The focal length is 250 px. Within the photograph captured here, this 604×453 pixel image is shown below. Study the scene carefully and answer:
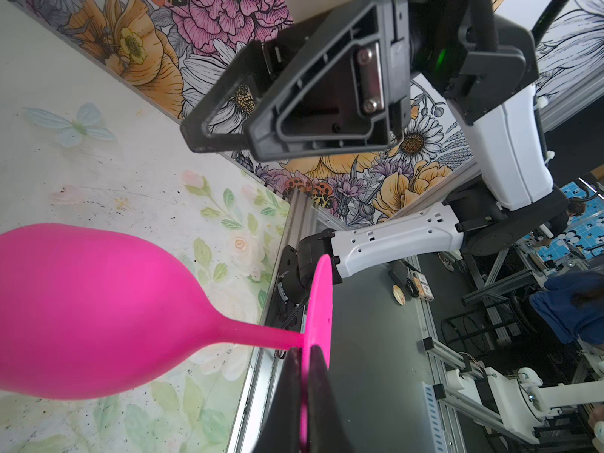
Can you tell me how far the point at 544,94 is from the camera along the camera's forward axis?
1.702 ft

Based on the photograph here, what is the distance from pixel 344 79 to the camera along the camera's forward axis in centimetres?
12.5

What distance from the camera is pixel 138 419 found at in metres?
0.299

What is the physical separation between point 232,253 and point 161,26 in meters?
0.481

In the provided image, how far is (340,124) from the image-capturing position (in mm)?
138

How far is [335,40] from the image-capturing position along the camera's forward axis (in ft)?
0.345

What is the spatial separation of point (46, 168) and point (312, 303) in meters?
0.474

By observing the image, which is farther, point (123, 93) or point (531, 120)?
point (123, 93)

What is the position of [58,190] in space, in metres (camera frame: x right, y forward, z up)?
(-0.347, 0.366, 0.049)

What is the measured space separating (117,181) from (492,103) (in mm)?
514

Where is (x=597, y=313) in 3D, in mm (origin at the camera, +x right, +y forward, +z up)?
(1979, 1704, -539)

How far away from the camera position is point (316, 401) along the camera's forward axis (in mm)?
69

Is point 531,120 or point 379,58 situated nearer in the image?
point 379,58

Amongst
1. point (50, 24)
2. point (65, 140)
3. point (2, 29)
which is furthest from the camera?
point (50, 24)

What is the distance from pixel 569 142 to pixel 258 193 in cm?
74.3

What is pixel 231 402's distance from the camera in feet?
1.196

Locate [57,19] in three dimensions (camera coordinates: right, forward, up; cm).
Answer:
(-54.0, 55.5, 42.8)

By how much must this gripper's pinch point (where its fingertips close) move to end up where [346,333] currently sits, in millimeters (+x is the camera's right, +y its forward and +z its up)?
(97, 472, -171)

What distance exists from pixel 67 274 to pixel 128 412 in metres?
0.269

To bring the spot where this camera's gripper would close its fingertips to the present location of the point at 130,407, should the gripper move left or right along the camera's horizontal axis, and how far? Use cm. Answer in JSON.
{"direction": "left", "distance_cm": 19.5}

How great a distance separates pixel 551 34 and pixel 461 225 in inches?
16.48

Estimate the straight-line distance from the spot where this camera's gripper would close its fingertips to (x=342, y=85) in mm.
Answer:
121

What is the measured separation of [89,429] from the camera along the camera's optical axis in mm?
272

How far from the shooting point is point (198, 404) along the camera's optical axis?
0.340 m

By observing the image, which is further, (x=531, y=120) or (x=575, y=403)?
(x=575, y=403)

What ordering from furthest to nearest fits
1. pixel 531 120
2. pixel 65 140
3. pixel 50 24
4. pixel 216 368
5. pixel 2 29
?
1. pixel 50 24
2. pixel 2 29
3. pixel 65 140
4. pixel 216 368
5. pixel 531 120

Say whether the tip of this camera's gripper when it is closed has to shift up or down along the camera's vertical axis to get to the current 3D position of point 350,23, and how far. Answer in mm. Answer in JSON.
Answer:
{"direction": "up", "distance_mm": 128}
